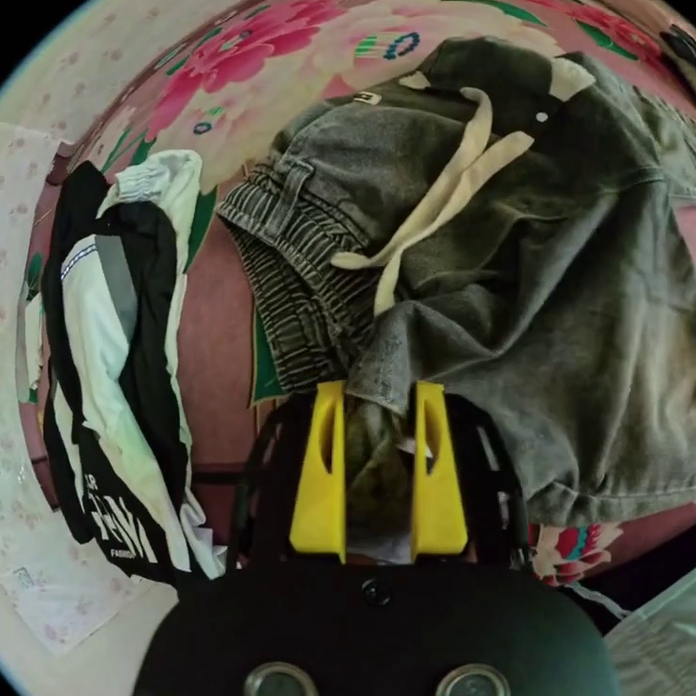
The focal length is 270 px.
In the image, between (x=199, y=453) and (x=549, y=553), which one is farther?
(x=199, y=453)

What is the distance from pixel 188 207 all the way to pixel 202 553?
1.368ft

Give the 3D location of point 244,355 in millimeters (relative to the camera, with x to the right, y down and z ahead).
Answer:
(-99, 5, 247)

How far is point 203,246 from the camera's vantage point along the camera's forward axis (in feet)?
0.91

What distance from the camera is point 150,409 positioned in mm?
250

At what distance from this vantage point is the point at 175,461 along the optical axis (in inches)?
9.69

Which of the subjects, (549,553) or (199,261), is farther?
(199,261)

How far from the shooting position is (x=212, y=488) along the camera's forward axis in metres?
0.26

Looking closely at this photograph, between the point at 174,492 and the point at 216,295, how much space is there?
0.735 feet

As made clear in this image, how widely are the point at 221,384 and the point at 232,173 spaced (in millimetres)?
250

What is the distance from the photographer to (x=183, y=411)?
267mm

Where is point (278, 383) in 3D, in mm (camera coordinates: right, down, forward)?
(-62, 31, 233)

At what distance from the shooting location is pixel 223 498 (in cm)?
25.3

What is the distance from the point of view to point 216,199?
28.0 cm

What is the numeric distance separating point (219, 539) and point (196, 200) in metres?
0.43

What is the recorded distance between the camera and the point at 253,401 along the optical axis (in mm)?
241

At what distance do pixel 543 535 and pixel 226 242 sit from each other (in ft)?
1.40

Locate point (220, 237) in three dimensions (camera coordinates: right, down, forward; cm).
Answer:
(-14.3, -12.5, 26.9)

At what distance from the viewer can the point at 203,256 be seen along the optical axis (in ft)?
0.90

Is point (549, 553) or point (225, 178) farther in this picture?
point (225, 178)

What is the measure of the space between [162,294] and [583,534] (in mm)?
502
